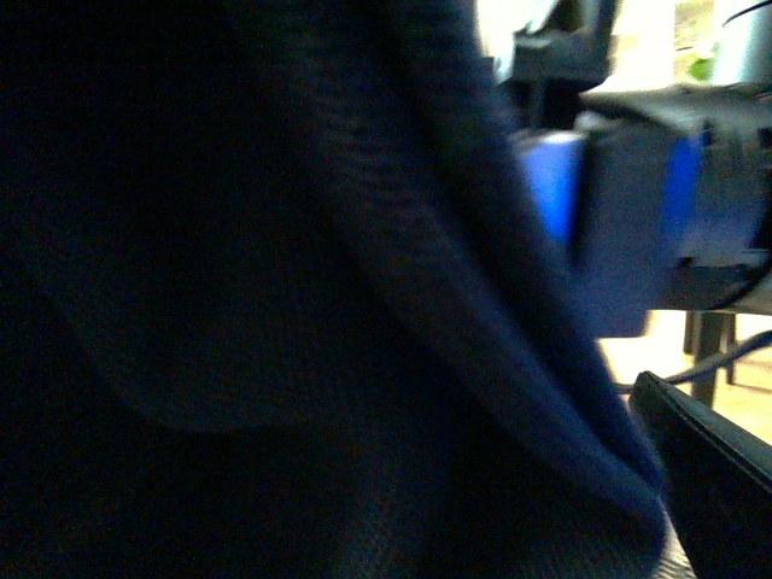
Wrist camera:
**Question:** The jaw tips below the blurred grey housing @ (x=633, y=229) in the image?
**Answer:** Yes

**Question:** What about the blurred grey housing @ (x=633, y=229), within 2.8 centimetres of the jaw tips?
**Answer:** No

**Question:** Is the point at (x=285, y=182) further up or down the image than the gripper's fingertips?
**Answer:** Up

